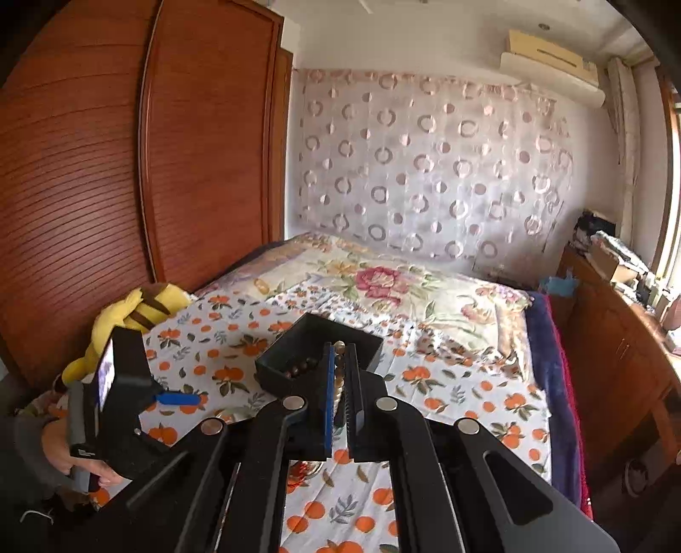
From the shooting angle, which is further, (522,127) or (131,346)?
(522,127)

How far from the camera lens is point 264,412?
0.240 feet

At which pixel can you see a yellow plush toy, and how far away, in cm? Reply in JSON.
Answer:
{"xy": [140, 306], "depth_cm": 55.1}

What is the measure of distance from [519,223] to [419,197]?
0.82 m

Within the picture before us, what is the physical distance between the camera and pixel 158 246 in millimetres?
800

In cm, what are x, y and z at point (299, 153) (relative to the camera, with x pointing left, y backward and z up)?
(35.3, -210.6, 119.2)

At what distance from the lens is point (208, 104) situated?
2.547 feet

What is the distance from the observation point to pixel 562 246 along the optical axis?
58.98 inches

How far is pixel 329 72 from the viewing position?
1.67 m

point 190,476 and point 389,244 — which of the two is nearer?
point 190,476

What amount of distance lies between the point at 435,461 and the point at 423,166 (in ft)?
6.77

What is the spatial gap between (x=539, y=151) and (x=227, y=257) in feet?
7.20

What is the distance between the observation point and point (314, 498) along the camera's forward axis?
203mm

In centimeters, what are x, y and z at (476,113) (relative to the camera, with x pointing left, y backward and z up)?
(-100.7, -140.8, 126.7)

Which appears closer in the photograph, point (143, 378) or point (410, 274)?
point (143, 378)

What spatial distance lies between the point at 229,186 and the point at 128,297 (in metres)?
0.74

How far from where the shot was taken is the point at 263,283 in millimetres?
1008

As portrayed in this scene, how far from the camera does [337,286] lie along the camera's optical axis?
114.0cm
